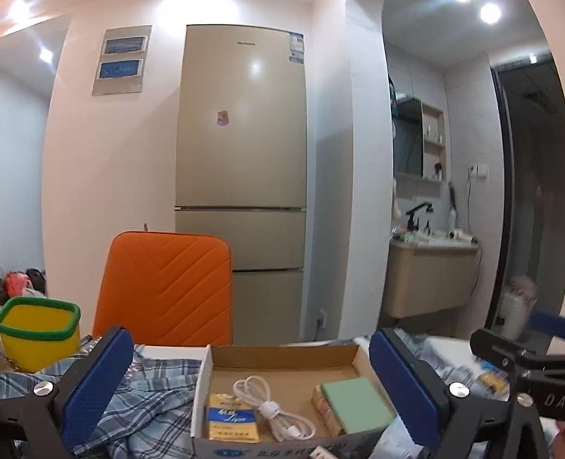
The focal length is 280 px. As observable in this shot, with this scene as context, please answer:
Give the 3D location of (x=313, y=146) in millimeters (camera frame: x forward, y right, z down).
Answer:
(1664, 198, -508)

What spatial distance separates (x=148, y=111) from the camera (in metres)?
1.37

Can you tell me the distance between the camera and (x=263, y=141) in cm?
106.1

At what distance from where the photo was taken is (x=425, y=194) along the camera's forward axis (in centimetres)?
191.1

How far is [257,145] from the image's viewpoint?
3.465ft

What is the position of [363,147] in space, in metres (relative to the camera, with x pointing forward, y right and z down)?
(1.269, 0.393, -0.388)

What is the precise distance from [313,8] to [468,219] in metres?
1.87

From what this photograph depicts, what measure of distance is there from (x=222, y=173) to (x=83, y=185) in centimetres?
94.1

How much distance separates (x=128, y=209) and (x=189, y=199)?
2.096 feet

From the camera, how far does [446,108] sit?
6.338 ft

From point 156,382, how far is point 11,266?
3.15 meters

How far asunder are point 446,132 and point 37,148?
4.21 meters

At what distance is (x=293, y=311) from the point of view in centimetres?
116.8

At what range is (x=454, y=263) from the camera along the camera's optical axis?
58.79 inches

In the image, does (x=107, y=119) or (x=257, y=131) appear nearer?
(x=257, y=131)

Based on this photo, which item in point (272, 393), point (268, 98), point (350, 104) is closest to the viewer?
point (272, 393)

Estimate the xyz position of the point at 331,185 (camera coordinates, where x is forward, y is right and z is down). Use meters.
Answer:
(1.474, 0.264, -0.236)

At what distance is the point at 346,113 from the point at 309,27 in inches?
34.21

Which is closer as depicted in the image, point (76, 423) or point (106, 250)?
point (76, 423)

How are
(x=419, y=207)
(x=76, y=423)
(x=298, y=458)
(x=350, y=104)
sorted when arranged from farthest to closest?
(x=419, y=207) → (x=350, y=104) → (x=298, y=458) → (x=76, y=423)

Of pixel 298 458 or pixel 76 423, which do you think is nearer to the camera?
pixel 76 423

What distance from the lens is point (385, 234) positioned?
1340mm

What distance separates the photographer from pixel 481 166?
1.67 meters
